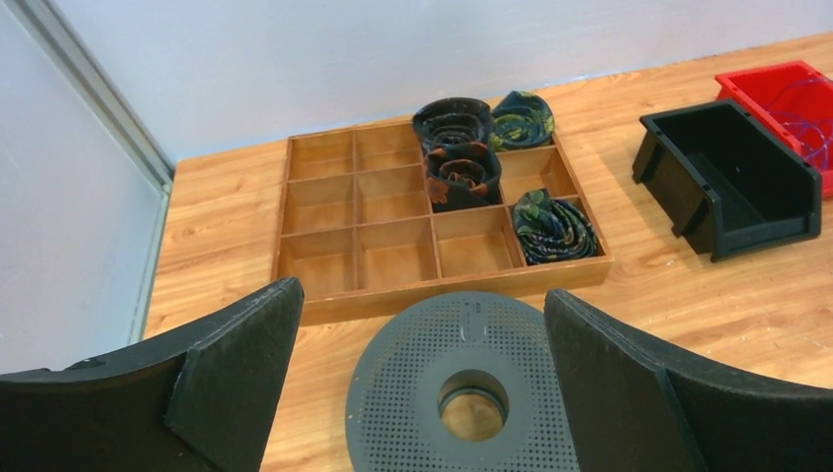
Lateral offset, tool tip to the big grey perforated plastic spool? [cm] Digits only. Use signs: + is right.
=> 4.1
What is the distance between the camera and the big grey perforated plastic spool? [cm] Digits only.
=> 36.2
